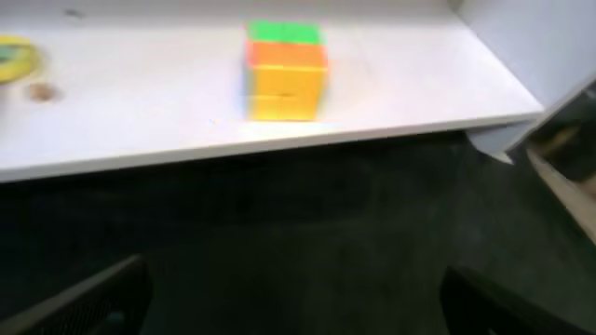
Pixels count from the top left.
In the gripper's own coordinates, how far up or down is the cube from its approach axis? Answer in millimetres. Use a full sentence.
Measured in the wrist cam image, the cube's vertical distance from the end effector's aim line is 44 millimetres up.
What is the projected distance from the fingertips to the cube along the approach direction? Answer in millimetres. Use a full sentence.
The remaining forward travel before the fingers are even with the cube is 130 millimetres.
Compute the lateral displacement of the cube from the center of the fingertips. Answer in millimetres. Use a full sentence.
The side offset from the fingertips to the cube works out to 9 millimetres left.
